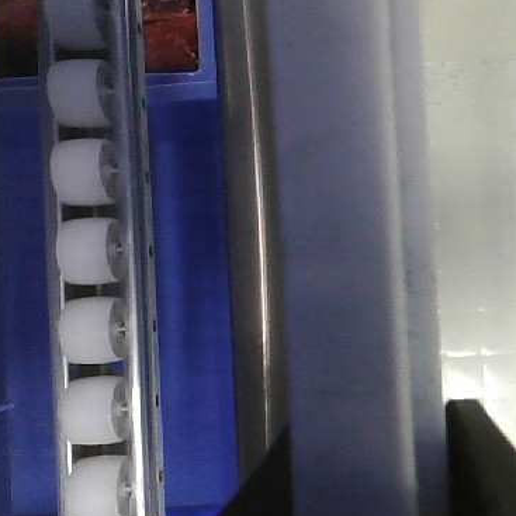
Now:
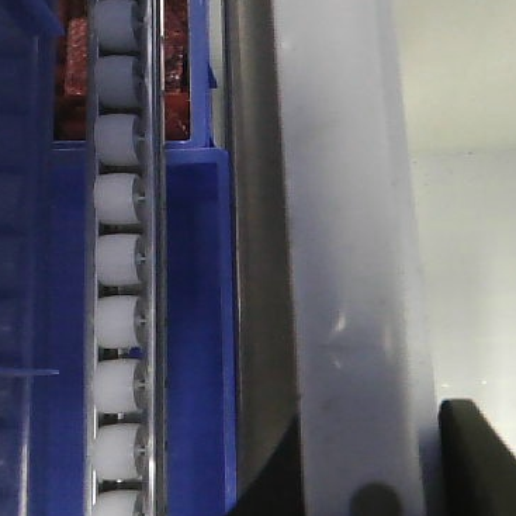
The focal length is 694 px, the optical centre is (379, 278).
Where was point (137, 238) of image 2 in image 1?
[109, 223]
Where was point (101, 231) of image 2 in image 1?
[65, 214]
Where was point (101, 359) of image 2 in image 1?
[73, 377]
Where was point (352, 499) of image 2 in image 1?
moved
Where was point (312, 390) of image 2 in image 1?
moved
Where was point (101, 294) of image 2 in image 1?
[70, 295]
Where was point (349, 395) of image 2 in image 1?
moved
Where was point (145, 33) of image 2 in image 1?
out of view
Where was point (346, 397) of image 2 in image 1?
moved
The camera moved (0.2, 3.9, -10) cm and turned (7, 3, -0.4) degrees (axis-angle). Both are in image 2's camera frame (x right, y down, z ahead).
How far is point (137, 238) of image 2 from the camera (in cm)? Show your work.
Match in image 1: (109, 223)
Lens distortion: small
Corrected for the turn = (109, 223) rotated by (-7, -3, 0.4) degrees = (67, 306)
Shift in x = 67 − 137 = -70 px
Pixels from centre = 67 − 379 = -312 px
Depth = (focal length × move right − pixels from centre × move ahead) / shift = (694 × 0.2 − (-312) × (-10)) / (-70) = (138.8 − 3120) / (-70) = -2981.2 / (-70) = 42.6 cm
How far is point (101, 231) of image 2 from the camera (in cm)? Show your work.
Match in image 1: (65, 214)
Lens distortion: small
Corrected for the turn = (65, 214) rotated by (-7, -3, 0.4) degrees = (22, 296)
Shift in x = 22 − 101 = -79 px
Pixels from centre = 22 − 379 = -357 px
Depth = (focal length × move right − pixels from centre × move ahead) / shift = (694 × 0.2 − (-357) × (-10)) / (-79) = (138.8 − 3570) / (-79) = -3431.2 / (-79) = 43.4 cm
